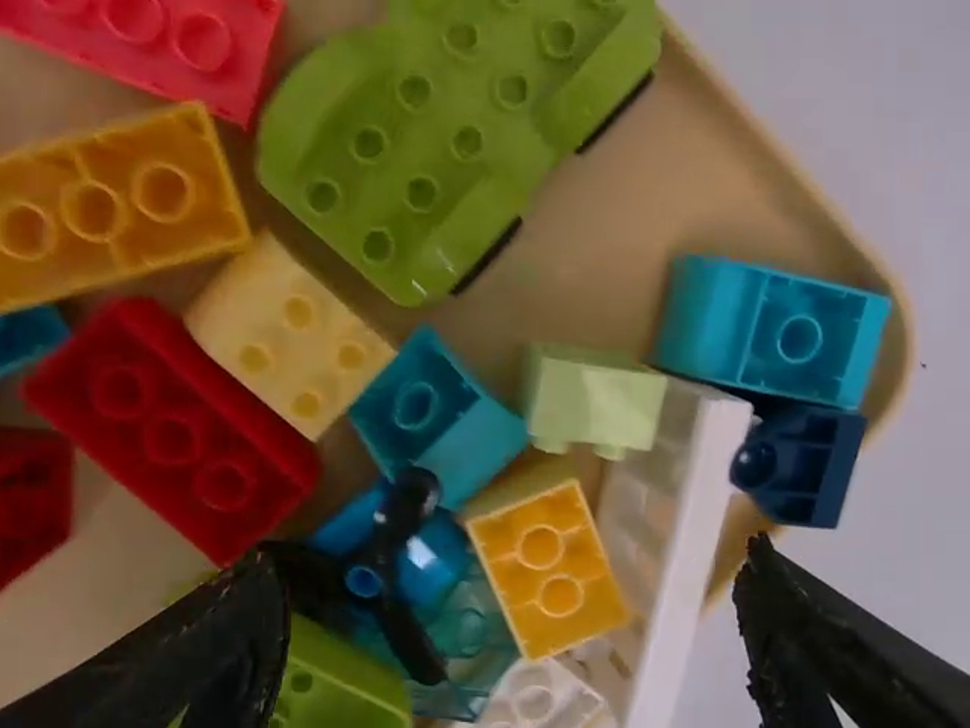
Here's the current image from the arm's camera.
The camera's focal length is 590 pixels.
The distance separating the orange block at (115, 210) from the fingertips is 123 mm.
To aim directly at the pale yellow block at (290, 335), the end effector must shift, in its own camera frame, up.
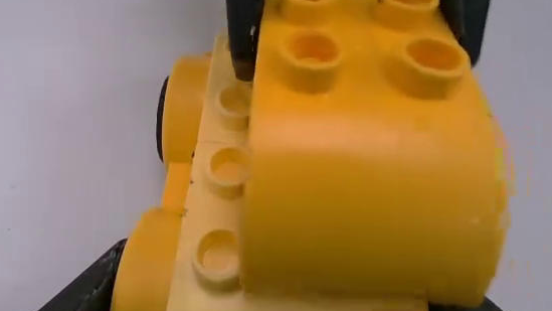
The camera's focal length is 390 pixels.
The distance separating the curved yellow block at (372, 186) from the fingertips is 54 mm.
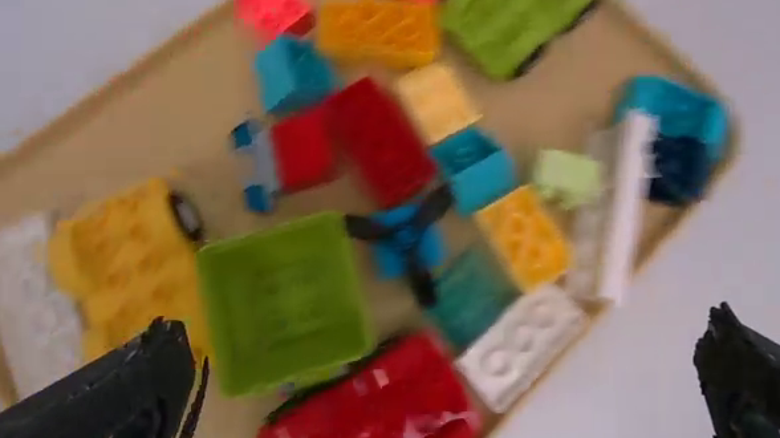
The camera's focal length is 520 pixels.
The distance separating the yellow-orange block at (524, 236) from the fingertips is 175 mm.
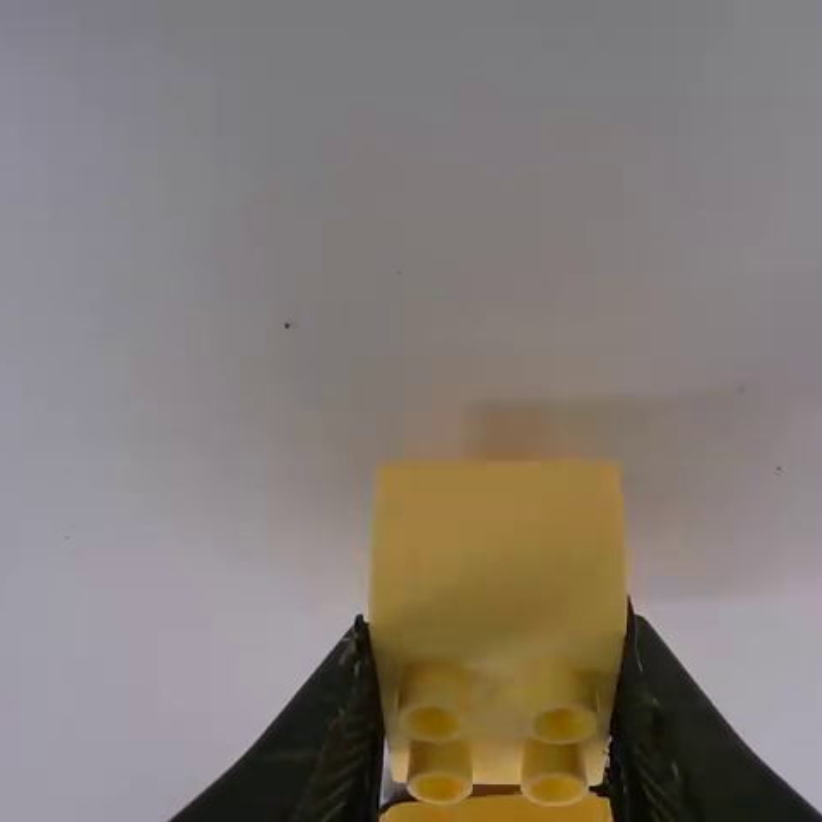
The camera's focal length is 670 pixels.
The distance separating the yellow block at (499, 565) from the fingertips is 19 mm.
